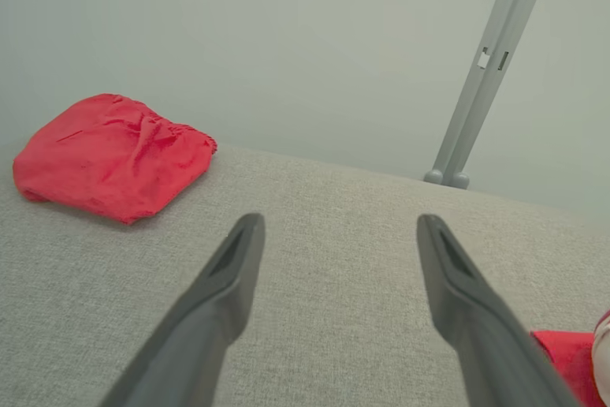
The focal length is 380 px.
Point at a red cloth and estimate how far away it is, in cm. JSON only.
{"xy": [109, 161], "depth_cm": 31.8}
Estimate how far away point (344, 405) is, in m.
0.225
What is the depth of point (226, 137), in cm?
72.9
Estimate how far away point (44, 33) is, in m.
0.615
